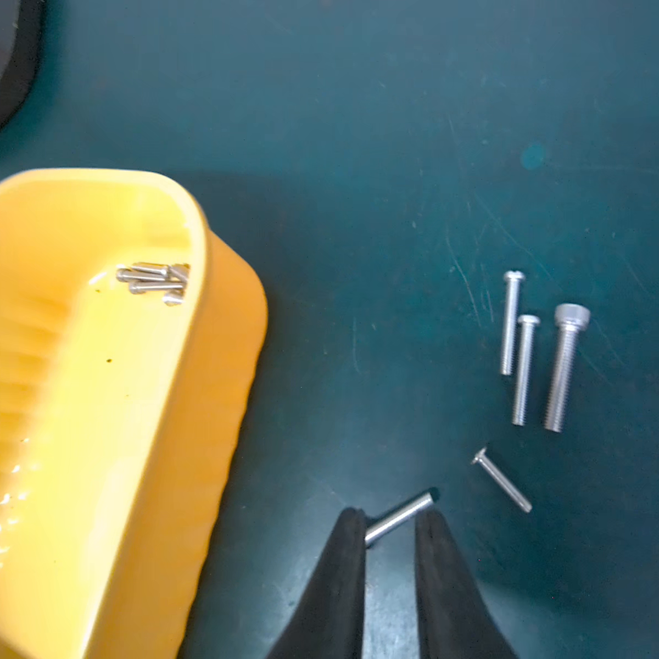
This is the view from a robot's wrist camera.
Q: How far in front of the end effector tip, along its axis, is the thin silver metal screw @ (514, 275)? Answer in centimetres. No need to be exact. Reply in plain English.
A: Looking down the gripper's axis, the fingertips are behind the thin silver metal screw @ (514, 275) by 10 cm.
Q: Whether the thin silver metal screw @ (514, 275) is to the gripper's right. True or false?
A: true
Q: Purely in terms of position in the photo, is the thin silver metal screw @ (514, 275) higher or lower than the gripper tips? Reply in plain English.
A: In the photo, the thin silver metal screw @ (514, 275) appears higher than the gripper tips.
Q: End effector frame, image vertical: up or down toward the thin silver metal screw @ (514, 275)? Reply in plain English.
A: In my own camera frame, to point at the thin silver metal screw @ (514, 275) I have to go up.
